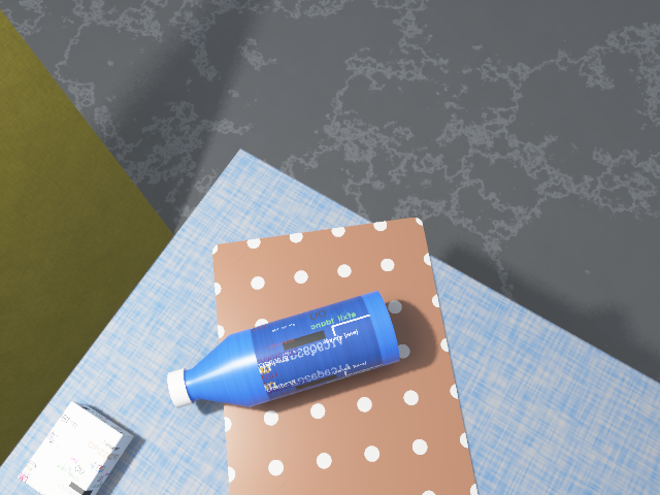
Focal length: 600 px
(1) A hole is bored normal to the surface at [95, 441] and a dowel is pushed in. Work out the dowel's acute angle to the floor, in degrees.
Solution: 90
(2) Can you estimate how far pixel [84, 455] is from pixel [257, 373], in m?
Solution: 0.16
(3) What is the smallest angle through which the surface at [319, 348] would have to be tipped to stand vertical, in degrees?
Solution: 77
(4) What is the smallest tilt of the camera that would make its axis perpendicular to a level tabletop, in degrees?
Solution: 20
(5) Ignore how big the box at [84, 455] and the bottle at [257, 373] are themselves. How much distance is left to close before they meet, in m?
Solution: 0.05
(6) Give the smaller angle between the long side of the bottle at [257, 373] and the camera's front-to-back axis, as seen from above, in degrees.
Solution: 78
